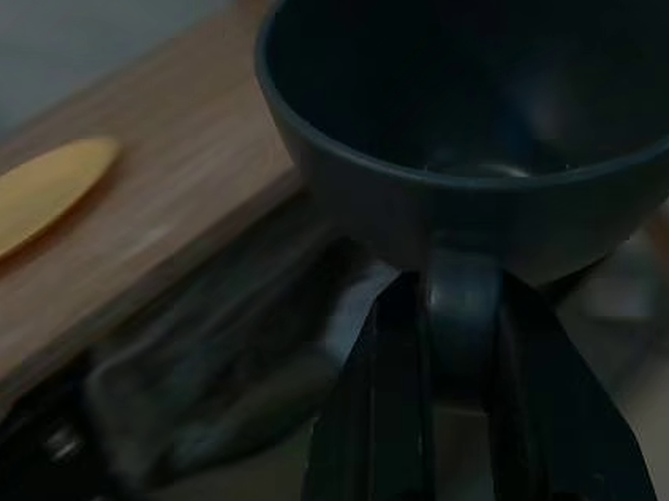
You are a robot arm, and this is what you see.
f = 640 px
camera to the spot at pixel (399, 364) distance pls -> about 3.1 inches
distance from camera to the spot at pixel (190, 133)? -> about 22.1 inches
Give the 3D distance separating the spot at pixel (609, 459) and the spot at pixel (427, 359). -> about 1.0 inches
please estimate depth for the spot at pixel (427, 359) -> about 3.2 inches
